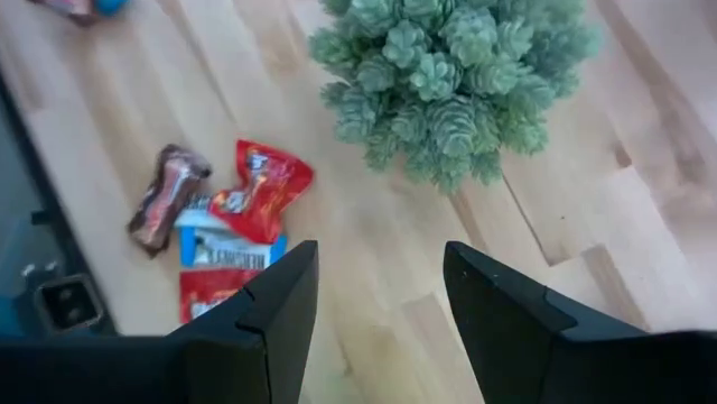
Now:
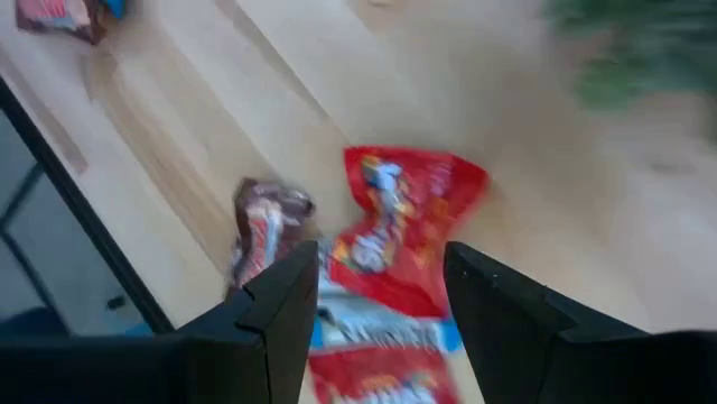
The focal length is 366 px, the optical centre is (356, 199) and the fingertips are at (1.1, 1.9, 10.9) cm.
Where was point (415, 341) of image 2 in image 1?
[252, 263]
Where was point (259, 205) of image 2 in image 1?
[175, 163]
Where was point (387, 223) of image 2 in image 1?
[250, 188]
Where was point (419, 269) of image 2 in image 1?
[262, 216]
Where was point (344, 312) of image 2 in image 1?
[212, 240]
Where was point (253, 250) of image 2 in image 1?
[162, 191]
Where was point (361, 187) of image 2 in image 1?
[242, 165]
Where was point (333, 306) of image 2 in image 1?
[206, 236]
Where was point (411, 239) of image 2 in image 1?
[262, 198]
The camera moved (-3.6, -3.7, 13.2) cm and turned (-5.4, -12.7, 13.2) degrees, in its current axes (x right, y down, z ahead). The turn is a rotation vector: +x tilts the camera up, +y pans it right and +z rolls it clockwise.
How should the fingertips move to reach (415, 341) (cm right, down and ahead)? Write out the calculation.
Same point in image 1: (252, 263)
Lens distortion: small
Corrected for the turn = (252, 263) rotated by (5.4, 12.7, -13.2) degrees = (348, 238)
Disparity in y = 238 - 341 = -103 px
Pixels from centre = 238 - 199 = 39 px
Depth = (focal length * move down - pixels from centre * move ahead) / disparity = (366 * (-3.7) - 39 * 13.2) / (-103) = (-1354.2 - 514.8) / (-103) = -1869 / (-103) = 18.1 cm
Right of the camera = (x - centre x) * depth / focal length = (415 - 356) * 18.1 / 366 = 2.9 cm
Down from the camera = (y - centre y) * depth / focal length = (341 - 199) * 18.1 / 366 = 7.0 cm
Offset = (right, down, depth) - fingertips = (2.9, 7.0, 18.1) - (1.1, 1.9, 10.9) = (1.8, 5.1, 7.2) cm
Between the fingers? no
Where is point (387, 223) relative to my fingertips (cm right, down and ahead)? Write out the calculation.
Same point in image 1: (250, 188)
Lens distortion: small
Corrected for the turn = (250, 188) rotated by (5.4, 12.7, -13.2) degrees = (329, 169)
Disparity in x = 329 - 387 = -58 px
Pixels from centre = 329 - 356 = -27 px
Depth = (focal length * move right - pixels from centre * move ahead) / disparity = (366 * (-3.6) - (-27) * 13.2) / (-58) = (-1317.6 - (-356.4)) / (-58) = -961.2 / (-58) = 16.6 cm
Right of the camera = (x - centre x) * depth / focal length = (387 - 356) * 16.6 / 366 = 1.4 cm
Down from the camera = (y - centre y) * depth / focal length = (223 - 199) * 16.6 / 366 = 1.1 cm
Offset = (right, down, depth) - fingertips = (1.4, 1.1, 16.6) - (1.1, 1.9, 10.9) = (0.3, -0.8, 5.7) cm
Between the fingers? no
